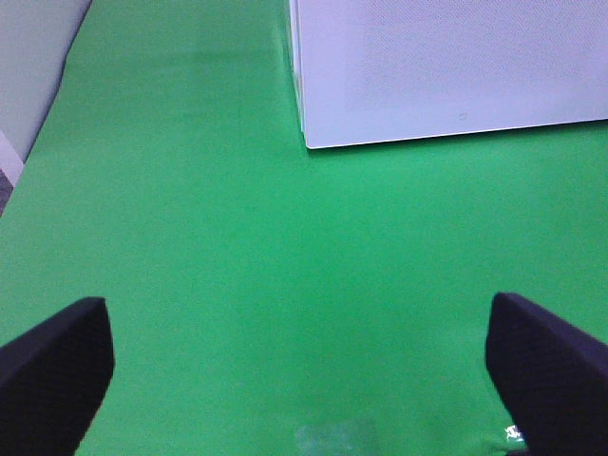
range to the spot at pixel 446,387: 0.361 m
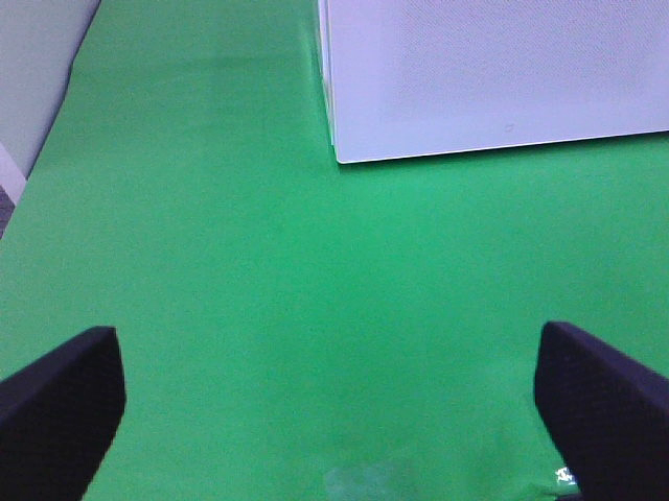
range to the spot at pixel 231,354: 0.410 m
